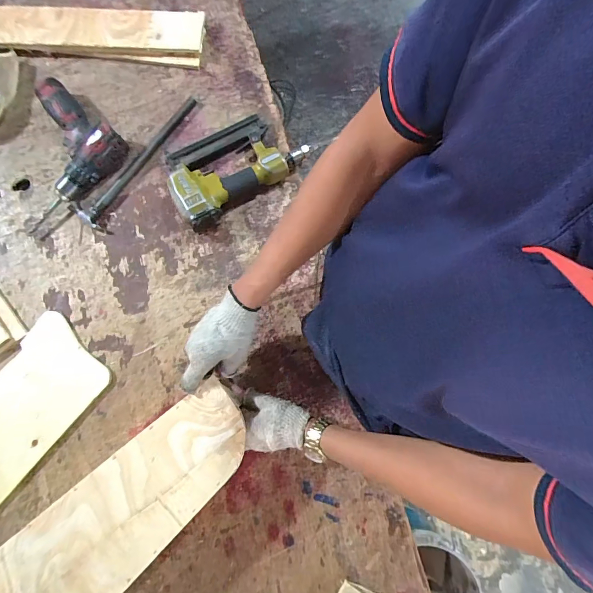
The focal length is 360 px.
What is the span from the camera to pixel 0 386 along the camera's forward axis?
569mm

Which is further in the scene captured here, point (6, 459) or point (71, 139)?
point (71, 139)

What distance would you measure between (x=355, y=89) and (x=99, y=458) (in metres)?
1.483

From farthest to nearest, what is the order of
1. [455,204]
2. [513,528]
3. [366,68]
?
[366,68], [513,528], [455,204]

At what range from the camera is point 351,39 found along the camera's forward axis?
1.480 metres

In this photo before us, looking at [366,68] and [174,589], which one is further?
[366,68]

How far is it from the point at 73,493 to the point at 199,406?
0.642 ft

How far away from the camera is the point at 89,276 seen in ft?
2.063

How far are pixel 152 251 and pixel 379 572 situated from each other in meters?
0.630

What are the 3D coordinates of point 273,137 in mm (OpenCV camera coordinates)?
(-42, -293, 671)

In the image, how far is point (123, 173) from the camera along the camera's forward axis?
0.657 meters

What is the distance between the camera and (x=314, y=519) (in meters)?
0.565

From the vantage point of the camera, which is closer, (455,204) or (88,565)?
(455,204)

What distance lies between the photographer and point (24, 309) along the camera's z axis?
2.018 ft

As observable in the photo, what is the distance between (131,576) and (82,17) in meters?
0.922

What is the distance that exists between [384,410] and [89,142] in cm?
62.1

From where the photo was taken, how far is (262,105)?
680 millimetres

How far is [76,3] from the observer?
71.7 centimetres

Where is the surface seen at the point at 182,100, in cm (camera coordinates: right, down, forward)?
(-21.3, -36.7, 68.2)

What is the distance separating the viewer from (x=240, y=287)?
1.539 ft

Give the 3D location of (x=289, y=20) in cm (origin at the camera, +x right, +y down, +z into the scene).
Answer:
(-3.1, -114.1, 150.3)

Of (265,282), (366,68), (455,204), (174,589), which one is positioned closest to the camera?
(455,204)

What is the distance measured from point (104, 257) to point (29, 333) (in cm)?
17.0
